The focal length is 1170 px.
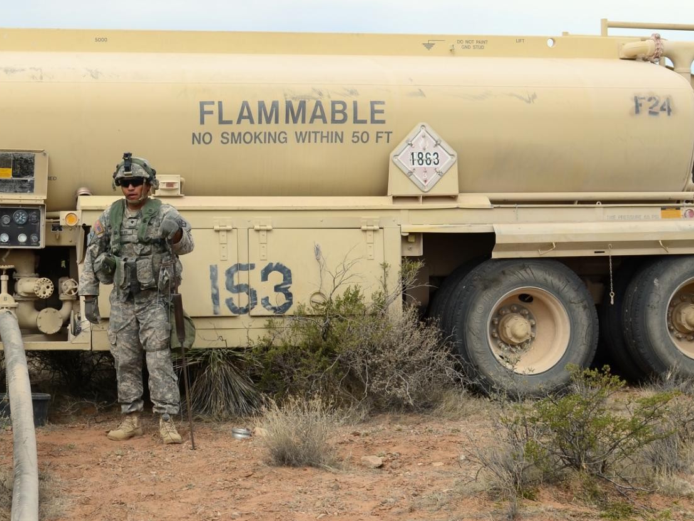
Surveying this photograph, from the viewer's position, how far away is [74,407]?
9.47 m

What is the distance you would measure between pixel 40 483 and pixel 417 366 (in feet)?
10.8

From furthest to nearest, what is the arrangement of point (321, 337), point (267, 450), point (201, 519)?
point (321, 337), point (267, 450), point (201, 519)

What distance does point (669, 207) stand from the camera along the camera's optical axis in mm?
10274

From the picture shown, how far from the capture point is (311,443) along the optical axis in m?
7.44

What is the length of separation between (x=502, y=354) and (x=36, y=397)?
383cm

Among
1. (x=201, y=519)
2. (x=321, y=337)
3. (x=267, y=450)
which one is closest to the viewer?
(x=201, y=519)

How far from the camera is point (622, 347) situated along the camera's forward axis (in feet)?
34.0

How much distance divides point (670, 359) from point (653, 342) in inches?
8.0

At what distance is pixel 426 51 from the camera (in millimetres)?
10107

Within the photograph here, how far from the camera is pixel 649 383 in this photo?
33.6ft

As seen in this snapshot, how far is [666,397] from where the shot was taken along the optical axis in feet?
23.1

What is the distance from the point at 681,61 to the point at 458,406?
3.93 meters

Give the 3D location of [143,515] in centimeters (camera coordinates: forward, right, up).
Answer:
(636, -112, -139)

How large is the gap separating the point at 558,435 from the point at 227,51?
4.53m

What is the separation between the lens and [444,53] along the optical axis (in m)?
10.1

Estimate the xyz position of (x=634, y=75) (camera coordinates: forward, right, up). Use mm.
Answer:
(10259, 2502, 1607)

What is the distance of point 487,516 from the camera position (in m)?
6.26

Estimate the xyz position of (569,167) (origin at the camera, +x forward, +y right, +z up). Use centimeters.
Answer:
(994, 188, 79)

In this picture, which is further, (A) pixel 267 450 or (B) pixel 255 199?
(B) pixel 255 199

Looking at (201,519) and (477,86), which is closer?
(201,519)

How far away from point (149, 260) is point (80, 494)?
1984mm

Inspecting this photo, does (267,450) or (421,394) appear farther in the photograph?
(421,394)
